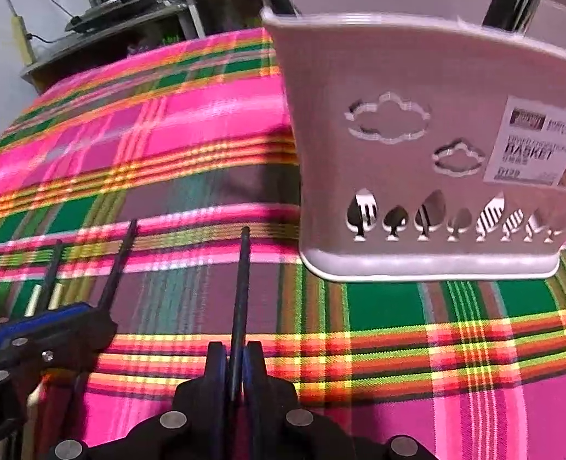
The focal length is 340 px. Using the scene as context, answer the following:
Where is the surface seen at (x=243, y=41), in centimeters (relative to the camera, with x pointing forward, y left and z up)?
(40.8, 4.4, 25.9)

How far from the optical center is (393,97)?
0.09 meters

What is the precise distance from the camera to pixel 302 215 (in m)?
0.18

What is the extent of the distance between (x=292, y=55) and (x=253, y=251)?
0.10 m

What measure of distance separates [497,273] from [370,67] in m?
0.12

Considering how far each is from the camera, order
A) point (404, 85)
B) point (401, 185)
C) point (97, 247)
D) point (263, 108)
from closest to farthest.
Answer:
point (404, 85) < point (401, 185) < point (97, 247) < point (263, 108)

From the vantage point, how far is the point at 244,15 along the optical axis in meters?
1.22

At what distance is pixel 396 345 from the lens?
126 mm

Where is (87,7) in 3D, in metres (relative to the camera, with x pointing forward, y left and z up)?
(1.169, 0.871, 1.128)

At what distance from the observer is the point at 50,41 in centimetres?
108.7

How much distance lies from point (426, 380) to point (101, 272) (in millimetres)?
174

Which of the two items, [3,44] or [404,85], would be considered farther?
[3,44]

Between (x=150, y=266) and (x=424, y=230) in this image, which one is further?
(x=150, y=266)

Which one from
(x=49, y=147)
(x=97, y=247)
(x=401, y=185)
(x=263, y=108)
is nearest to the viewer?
(x=401, y=185)

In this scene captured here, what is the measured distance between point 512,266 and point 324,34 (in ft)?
0.44

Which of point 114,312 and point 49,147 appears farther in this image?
point 49,147

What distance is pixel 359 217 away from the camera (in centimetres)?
12.9

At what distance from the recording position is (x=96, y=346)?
0.13 meters

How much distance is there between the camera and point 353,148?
105mm

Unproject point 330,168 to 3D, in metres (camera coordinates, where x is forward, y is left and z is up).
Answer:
(0.112, -0.016, 0.021)

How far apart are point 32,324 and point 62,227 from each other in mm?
116

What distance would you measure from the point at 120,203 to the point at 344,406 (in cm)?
18.5

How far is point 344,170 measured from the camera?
4.40 inches
